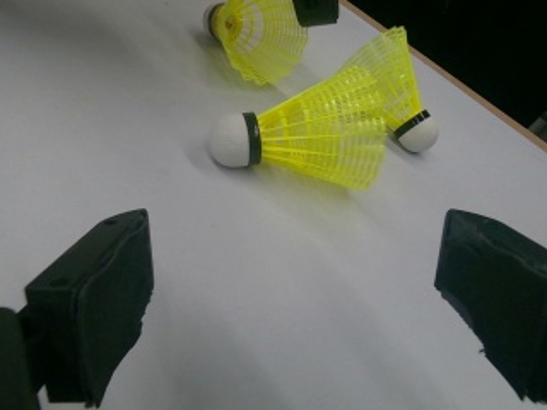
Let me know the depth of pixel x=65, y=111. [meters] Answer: Approx. 0.180 m.
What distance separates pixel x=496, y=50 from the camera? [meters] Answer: Approx. 1.372 m.
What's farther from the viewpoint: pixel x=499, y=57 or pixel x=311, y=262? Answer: Pixel x=499, y=57.
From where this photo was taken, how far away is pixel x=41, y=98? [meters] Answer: Approx. 0.181 m.
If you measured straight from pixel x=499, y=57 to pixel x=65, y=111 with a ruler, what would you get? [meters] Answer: Approx. 1.602 m.
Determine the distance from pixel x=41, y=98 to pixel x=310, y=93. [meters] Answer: Approx. 0.134 m.
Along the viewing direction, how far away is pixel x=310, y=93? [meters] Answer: Approx. 0.185 m.
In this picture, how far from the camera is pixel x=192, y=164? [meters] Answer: Approx. 0.187 m.
